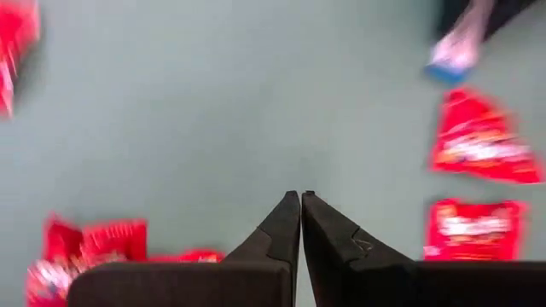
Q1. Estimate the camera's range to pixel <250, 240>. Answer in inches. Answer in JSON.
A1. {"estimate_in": 2.7}

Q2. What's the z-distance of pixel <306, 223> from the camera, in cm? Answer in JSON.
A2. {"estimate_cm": 8.9}

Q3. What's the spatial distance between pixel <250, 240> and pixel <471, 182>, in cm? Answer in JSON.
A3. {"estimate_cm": 24.2}

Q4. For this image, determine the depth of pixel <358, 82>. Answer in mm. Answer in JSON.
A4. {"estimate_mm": 228}

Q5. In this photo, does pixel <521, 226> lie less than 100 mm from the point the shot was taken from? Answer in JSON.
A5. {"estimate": false}

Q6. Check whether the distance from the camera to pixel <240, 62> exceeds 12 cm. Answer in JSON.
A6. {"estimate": true}

